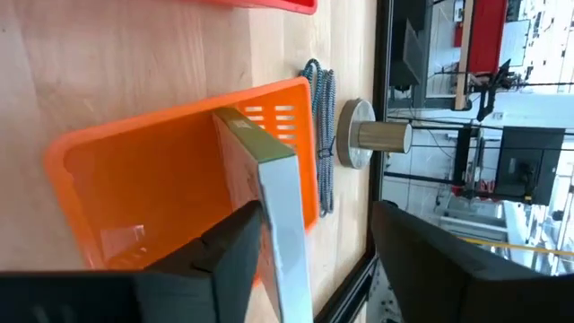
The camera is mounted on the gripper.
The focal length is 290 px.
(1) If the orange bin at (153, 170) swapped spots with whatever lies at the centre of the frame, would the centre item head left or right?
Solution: Left.
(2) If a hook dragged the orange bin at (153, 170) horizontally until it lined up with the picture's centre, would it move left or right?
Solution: Right.
